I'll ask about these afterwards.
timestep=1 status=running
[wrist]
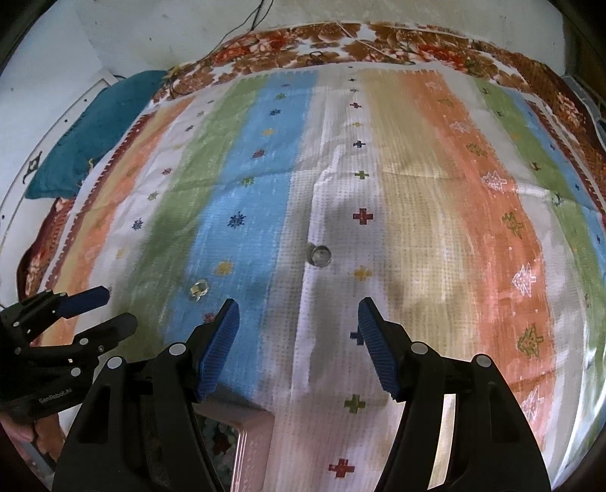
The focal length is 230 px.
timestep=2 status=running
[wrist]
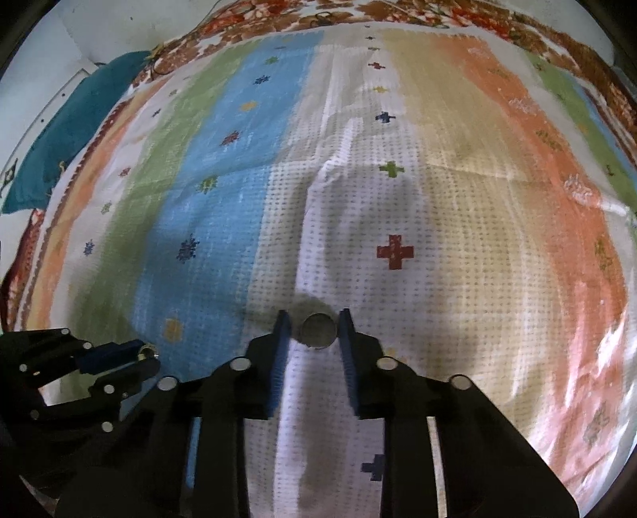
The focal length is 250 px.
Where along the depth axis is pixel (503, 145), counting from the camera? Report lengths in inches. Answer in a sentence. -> Relative to the camera, pixel (503, 145) sits at a depth of 5.5 inches.
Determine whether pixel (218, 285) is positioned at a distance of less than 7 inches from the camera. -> Yes.
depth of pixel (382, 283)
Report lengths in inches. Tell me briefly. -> The image puts pixel (382, 283) at a depth of 4.9 inches.
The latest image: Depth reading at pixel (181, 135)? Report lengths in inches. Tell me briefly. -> Measured from the camera, pixel (181, 135) is 9.1 inches away.
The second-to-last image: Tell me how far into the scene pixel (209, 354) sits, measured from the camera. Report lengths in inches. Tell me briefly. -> Pixel (209, 354) appears at a camera distance of 3.0 inches.
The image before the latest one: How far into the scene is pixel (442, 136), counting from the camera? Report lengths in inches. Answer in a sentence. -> From the look of it, pixel (442, 136) is 10.6 inches from the camera.
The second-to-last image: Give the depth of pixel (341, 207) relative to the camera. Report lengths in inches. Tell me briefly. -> The range from the camera to pixel (341, 207) is 9.4 inches.
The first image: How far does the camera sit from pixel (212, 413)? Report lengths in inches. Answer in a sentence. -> The estimated depth of pixel (212, 413) from the camera is 4.6 inches.
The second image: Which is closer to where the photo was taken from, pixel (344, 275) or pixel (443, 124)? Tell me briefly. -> Depth-wise, of pixel (344, 275) and pixel (443, 124), the nearer is pixel (344, 275).
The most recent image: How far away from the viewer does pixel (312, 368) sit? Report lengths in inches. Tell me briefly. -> Looking through the camera, pixel (312, 368) is about 4.6 inches away.
